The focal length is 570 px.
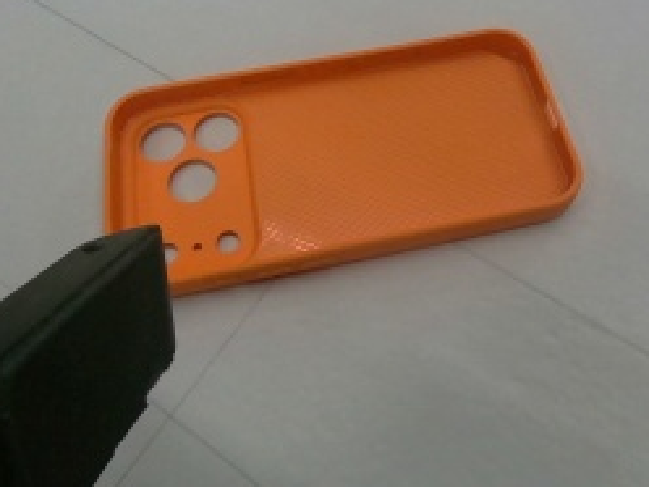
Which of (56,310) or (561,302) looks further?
(561,302)

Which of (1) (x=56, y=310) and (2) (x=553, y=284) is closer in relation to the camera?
(1) (x=56, y=310)

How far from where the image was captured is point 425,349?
17.4 centimetres

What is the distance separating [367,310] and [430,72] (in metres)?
0.094

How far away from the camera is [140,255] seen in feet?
0.284

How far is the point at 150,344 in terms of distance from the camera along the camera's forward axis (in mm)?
90

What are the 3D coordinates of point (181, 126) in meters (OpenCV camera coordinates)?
(-0.052, -0.043, 0.216)

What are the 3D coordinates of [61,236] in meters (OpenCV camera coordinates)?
(-0.089, -0.003, 0.209)

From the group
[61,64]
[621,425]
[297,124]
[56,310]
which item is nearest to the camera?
[56,310]

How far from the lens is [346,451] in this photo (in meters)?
0.167

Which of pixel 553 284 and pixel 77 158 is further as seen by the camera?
pixel 77 158

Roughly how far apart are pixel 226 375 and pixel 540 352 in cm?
9.6

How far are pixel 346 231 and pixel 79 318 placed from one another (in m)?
0.124

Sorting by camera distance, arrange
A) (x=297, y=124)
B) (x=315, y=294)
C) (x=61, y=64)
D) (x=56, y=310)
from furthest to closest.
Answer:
(x=61, y=64)
(x=297, y=124)
(x=315, y=294)
(x=56, y=310)

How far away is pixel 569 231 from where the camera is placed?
0.180 m

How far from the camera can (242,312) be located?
7.40 inches

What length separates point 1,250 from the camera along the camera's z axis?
0.210 m

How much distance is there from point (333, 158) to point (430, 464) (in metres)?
0.105

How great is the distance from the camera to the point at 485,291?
17.8 cm

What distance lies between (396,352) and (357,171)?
0.064m

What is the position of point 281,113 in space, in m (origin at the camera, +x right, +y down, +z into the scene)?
(-0.015, -0.048, 0.211)

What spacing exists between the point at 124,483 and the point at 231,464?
0.031 m

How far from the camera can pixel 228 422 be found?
0.176m
